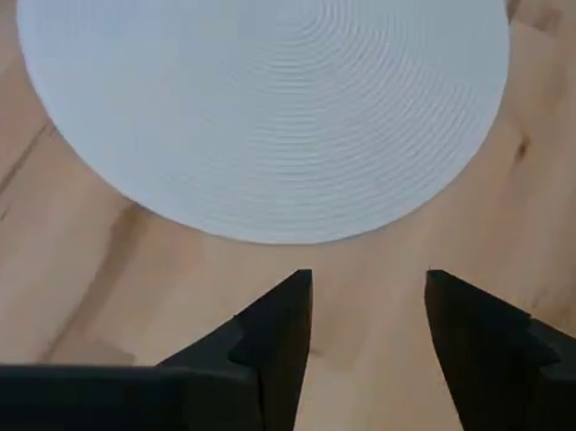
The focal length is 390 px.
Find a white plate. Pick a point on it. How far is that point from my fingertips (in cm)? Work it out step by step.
Where the fingertips would meet: pixel (372, 289), depth ≈ 11.0 cm
White plate: pixel (262, 108), depth ≈ 28.2 cm
Forward = object depth - fingertip depth = 28.2 - 11.0 = 17.2 cm
Right of the fingertips ≈ -6.4 cm
Down from the fingertips ≈ -10.0 cm
Distance = √(forward² + right² + down²) = √(17.2² + (-6.4)² + (-10.0)²) = 20.9 cm
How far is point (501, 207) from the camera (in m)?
0.29
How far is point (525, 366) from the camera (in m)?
0.06
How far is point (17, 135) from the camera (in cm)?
25.5
